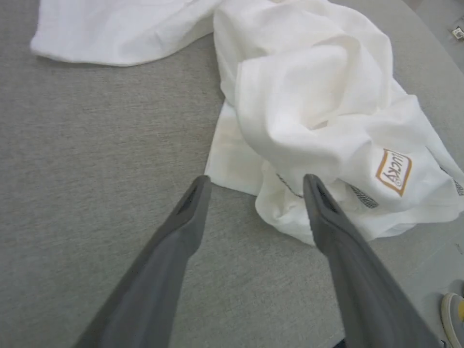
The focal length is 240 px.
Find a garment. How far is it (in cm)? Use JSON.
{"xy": [318, 107], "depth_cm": 15.3}
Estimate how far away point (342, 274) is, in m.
0.07
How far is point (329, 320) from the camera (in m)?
0.17
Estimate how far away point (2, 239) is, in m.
0.11
